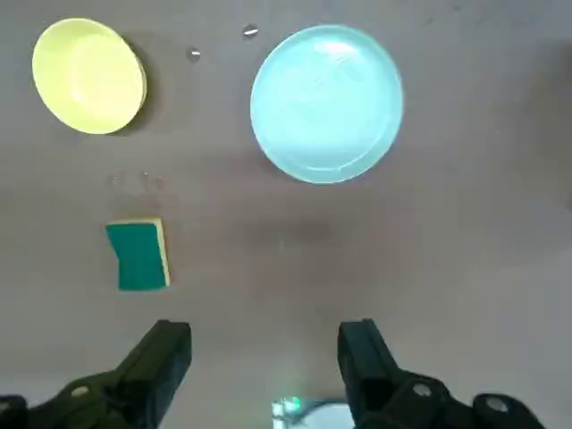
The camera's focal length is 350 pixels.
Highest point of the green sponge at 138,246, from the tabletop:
3.1cm.
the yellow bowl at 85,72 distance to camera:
41.0cm.
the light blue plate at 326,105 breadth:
18.4cm.
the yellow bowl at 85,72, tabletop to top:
4.2cm.
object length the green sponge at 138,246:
10.1cm.
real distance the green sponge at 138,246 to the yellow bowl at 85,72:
22.3cm.
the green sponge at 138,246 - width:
6.4cm.
